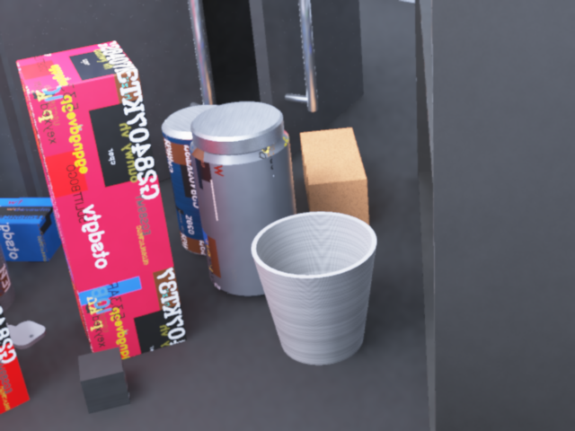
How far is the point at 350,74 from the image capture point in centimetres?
103.8

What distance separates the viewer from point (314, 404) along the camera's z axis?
0.61m

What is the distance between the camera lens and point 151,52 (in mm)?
863

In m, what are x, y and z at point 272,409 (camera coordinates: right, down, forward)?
(-0.010, 0.134, 0.606)

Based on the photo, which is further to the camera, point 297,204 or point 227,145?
point 297,204

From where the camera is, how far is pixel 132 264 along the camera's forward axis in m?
0.64

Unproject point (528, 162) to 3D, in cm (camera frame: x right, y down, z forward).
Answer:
(8.5, -1.8, 30.9)

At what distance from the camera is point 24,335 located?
702 mm

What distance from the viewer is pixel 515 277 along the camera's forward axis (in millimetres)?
333

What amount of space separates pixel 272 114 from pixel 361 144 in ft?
0.96

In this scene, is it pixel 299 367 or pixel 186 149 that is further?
pixel 186 149

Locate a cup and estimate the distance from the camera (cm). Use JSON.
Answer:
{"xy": [317, 303], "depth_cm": 60.4}

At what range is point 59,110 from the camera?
56.7 centimetres

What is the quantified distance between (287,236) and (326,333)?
8.4 centimetres

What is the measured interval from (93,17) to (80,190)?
273 mm

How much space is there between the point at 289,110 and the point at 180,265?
9.16 inches

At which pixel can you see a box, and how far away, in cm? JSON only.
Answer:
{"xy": [105, 196], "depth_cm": 60.5}

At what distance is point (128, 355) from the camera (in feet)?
2.20

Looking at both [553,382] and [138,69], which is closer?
[553,382]
